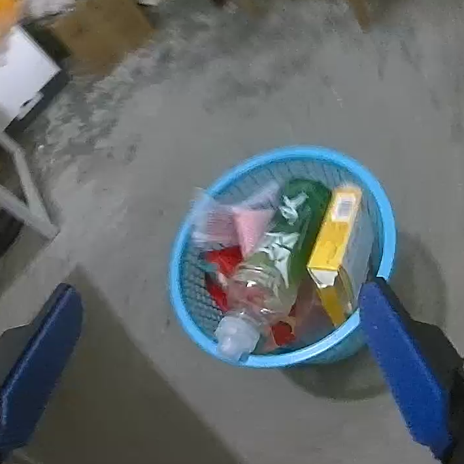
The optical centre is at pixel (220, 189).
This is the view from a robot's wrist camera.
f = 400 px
If the camera's axes are x right, y down, z forward, what are the coordinates of the bottle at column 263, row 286 relative to the camera, in centimetres?
[4.4, 9.8, 37.2]
